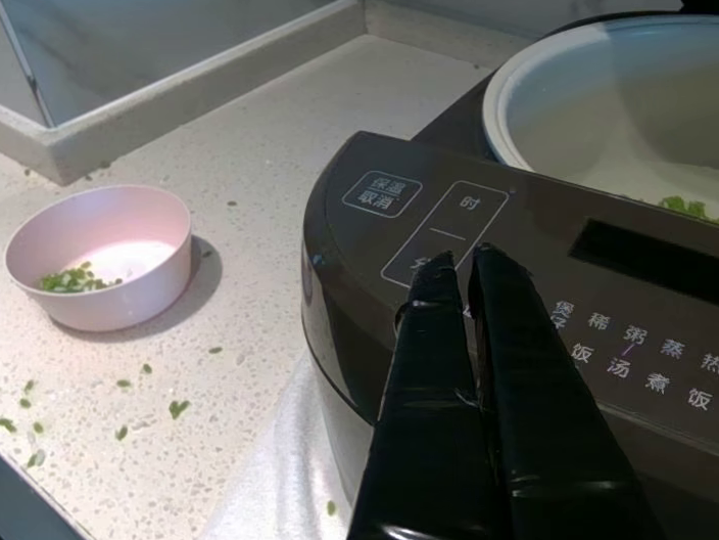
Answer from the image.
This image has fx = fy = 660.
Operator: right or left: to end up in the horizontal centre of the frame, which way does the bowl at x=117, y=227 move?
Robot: right
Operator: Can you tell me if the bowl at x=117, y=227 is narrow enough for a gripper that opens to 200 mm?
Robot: yes
